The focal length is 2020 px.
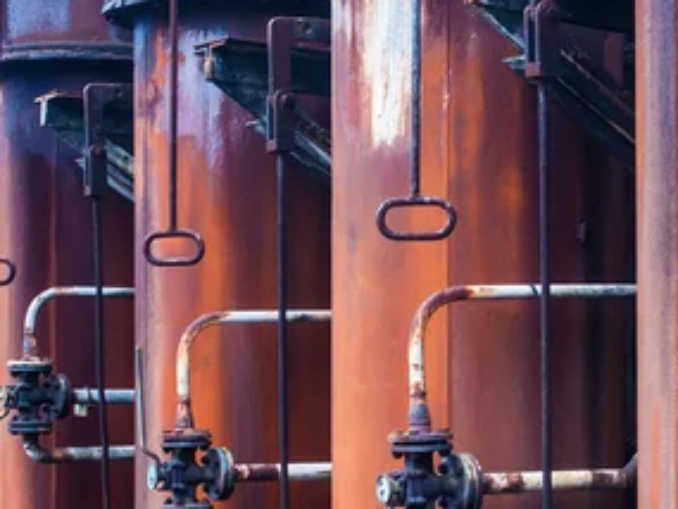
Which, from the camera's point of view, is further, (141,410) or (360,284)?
(141,410)

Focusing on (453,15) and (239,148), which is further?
(239,148)

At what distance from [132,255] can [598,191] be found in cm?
330

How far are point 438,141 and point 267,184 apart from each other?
1.45 metres

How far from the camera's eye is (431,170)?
5.76 meters

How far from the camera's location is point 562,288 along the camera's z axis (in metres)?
5.31

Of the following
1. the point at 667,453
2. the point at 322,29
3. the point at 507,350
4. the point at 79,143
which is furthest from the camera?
the point at 79,143

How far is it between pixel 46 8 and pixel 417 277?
346 centimetres

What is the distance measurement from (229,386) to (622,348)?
1620 mm

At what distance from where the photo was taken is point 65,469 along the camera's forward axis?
335 inches

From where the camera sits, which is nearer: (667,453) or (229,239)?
(667,453)

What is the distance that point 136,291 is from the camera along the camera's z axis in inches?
291

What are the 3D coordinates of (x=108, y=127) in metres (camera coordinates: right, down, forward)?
(-0.90, -0.50, 8.02)

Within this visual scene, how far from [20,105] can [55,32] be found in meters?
0.36

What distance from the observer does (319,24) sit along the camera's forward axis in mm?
6696

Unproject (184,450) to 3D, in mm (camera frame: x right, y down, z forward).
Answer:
(-488, 621, 6400)

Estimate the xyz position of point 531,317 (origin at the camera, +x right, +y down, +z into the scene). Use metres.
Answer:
(0.54, 0.18, 5.68)

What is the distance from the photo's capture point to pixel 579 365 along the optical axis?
5.78 metres

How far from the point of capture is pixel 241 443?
274 inches

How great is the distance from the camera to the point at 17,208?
28.7ft

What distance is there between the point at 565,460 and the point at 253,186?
1817mm

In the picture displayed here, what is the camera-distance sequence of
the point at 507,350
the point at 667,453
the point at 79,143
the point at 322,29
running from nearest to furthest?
the point at 667,453, the point at 507,350, the point at 322,29, the point at 79,143

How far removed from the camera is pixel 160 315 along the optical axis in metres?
7.20
